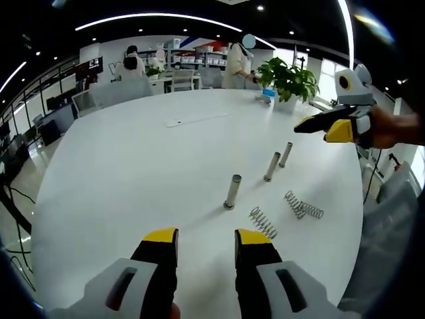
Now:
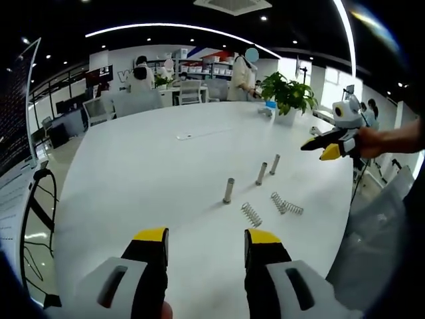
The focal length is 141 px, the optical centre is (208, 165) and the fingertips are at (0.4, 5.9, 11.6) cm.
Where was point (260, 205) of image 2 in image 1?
[271, 209]
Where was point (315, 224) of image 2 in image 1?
[336, 229]
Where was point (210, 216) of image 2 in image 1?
[210, 225]
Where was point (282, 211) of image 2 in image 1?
[299, 215]
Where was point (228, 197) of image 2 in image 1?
[231, 200]
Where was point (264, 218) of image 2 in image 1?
[277, 224]
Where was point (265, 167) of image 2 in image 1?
[277, 158]
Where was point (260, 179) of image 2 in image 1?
[270, 173]
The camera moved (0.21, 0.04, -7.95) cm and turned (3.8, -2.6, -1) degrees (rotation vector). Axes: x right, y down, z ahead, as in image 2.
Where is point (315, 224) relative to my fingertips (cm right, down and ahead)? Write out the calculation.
Same point in image 1: (336, 229)
Lens distortion: too large to triangulate
Estimated depth: about 21.7 cm
Right of the camera: about 23.0 cm
Down from the camera: about 12.8 cm
Offset = (right, down, depth) - fingertips = (23.0, 12.8, 21.7) - (0.4, 5.9, 11.6) = (22.6, 6.9, 10.1) cm
If I closed now, would that point be between the fingertips? no
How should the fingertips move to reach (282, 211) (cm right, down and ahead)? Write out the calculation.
Same point in image 1: (299, 215)
Lens distortion: too large to triangulate
Estimated depth: about 25.3 cm
Right of the camera: about 15.4 cm
Down from the camera: about 9.6 cm
Offset = (right, down, depth) - fingertips = (15.4, 9.6, 25.3) - (0.4, 5.9, 11.6) = (15.0, 3.7, 13.7) cm
If I closed now, would that point be between the fingertips? no
